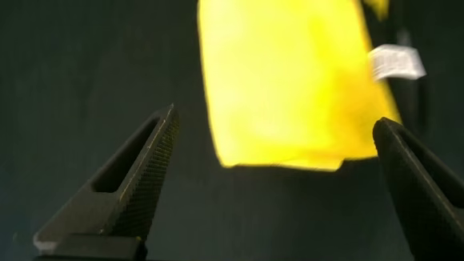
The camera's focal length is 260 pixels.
[request] What is the true length of the white label, not its size in pixels (cm)?
[reply] 4.2cm.
[request] Could a parallel gripper set to 1.4cm close around the white label? Return a boolean.
[reply] False
[request] How far away does the white label sit from the point where this was shot (cm)?
[reply] 22.0cm.
